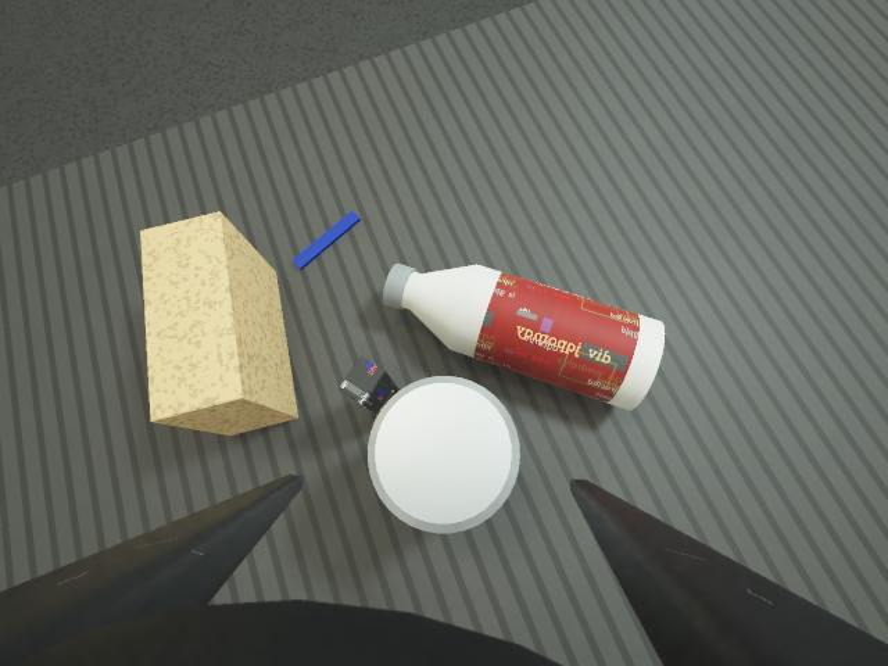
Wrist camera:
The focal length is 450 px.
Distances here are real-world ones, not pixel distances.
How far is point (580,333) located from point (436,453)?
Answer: 12 centimetres
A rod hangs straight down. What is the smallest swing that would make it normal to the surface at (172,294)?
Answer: 0°
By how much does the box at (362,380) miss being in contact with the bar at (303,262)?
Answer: 12 centimetres
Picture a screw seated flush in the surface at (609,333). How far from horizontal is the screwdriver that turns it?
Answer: 86°
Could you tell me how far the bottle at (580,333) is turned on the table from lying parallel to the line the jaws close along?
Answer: 19°
